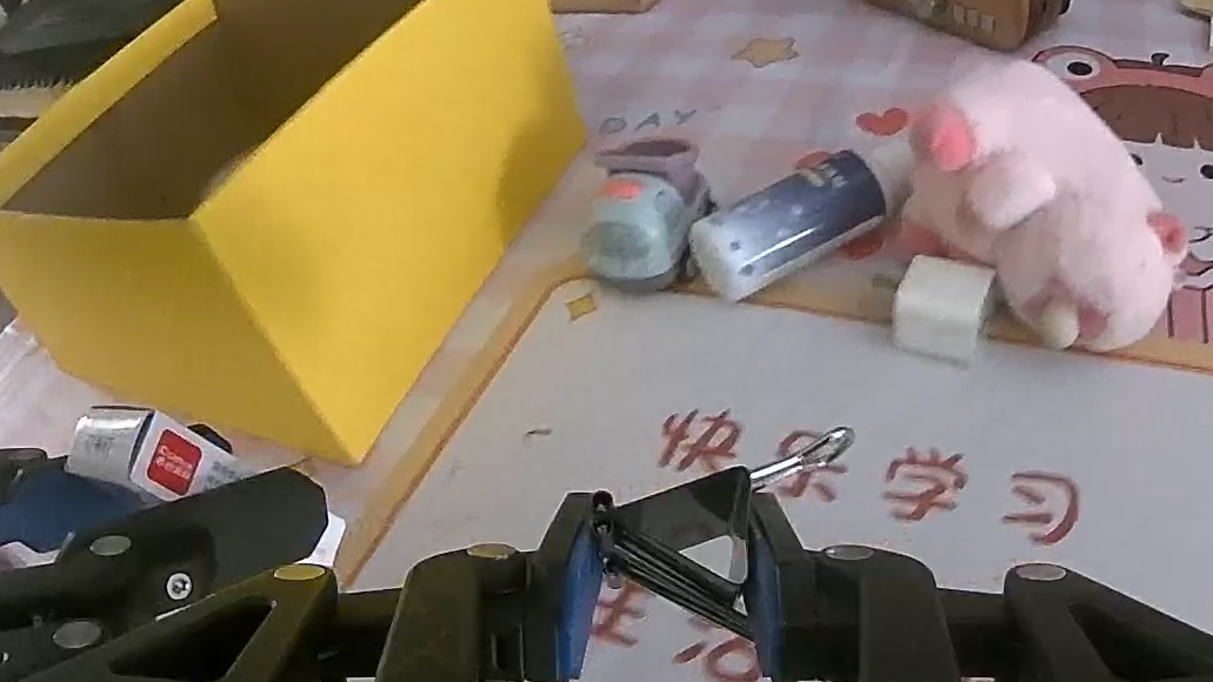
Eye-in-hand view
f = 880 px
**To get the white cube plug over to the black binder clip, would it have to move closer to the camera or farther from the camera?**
closer

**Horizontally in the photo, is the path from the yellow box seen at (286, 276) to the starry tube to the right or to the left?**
right

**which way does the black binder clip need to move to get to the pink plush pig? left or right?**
right

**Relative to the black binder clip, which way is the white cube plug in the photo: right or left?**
right

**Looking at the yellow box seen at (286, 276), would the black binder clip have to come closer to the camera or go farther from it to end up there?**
farther

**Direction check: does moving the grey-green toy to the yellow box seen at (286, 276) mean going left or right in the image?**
left

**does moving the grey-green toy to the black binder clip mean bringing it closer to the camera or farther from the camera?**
closer

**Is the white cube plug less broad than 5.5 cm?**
yes

